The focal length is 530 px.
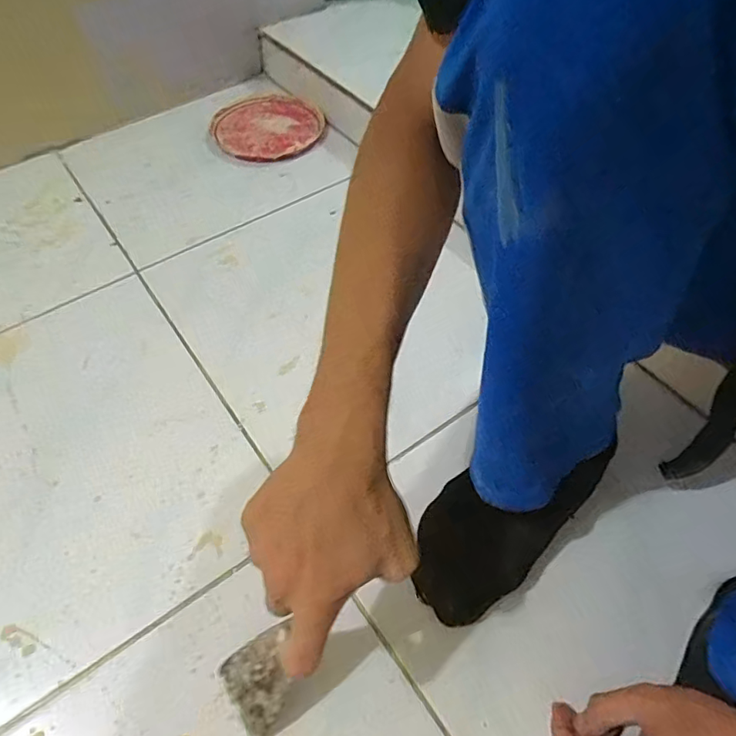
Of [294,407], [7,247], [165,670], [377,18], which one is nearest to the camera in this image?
[165,670]

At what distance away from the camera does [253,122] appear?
885mm

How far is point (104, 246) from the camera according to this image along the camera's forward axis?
2.367ft

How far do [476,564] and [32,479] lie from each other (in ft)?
1.411

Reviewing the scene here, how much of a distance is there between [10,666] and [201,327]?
14.76 inches

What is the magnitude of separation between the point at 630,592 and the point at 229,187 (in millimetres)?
698

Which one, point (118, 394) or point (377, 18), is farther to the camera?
point (377, 18)

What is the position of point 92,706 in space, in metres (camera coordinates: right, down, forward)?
(-0.214, 0.261, 0.409)

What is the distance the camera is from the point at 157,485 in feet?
1.683

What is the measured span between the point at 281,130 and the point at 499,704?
83.5 centimetres

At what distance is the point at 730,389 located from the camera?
1.372 ft

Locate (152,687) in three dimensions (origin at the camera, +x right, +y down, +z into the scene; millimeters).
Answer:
(-170, 251, 417)

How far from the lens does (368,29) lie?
1.045 meters

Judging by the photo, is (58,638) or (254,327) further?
(254,327)

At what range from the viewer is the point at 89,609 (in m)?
0.450

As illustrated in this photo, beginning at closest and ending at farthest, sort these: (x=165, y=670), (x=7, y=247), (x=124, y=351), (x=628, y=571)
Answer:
(x=165, y=670), (x=628, y=571), (x=124, y=351), (x=7, y=247)

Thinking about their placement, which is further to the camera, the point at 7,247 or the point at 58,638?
the point at 7,247

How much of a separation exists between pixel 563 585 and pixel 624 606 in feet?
0.163

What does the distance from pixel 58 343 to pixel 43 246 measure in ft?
0.692

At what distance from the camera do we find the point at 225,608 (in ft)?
1.480

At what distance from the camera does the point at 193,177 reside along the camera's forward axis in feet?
2.591

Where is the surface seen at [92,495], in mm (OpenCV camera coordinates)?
(-268, 123, 507)

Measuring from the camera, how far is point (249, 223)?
738 mm
